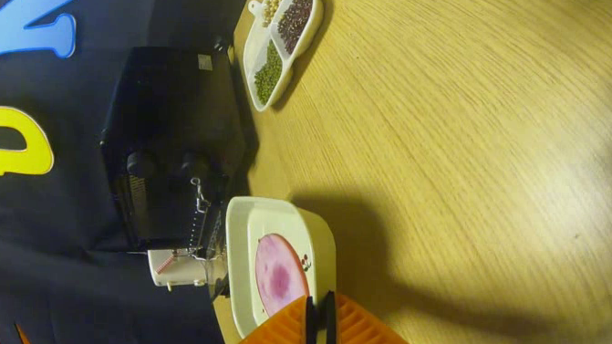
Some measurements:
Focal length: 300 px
<question>Seen from the camera, which is farther off, the white divided dish at (x=283, y=38) or the wooden table at (x=504, y=143)?</question>
<answer>white divided dish</answer>
<question>Quick one: the spot at pixel (x=387, y=161) nearer the lens than the spot at pixel (x=191, y=223)? Write 1 for yes and 0 for no.</question>
<answer>1</answer>
<question>Can you tell if the spot at pixel (x=235, y=164) is more than 20 centimetres away from the camera? Write 1 for yes and 0 for no.</question>
<answer>1</answer>
<question>Depth estimate for the spot at pixel (x=470, y=143), please. In cm, please. Just the number.</question>
<answer>11.3</answer>
<question>Which is the closer of the two, the spot at pixel (x=383, y=85) or the spot at pixel (x=265, y=143)?</question>
<answer>spot at pixel (x=383, y=85)</answer>
<question>What is the true 3D distance from the white divided dish at (x=283, y=38) to the wooden table at (x=504, y=143) in cm? Just the number.</question>
<answer>24.0</answer>
<question>If I drew a straight line from the spot at pixel (x=470, y=143) to the spot at pixel (x=191, y=223), how long would it be in cm? Just the number.</question>
<answer>46.9</answer>
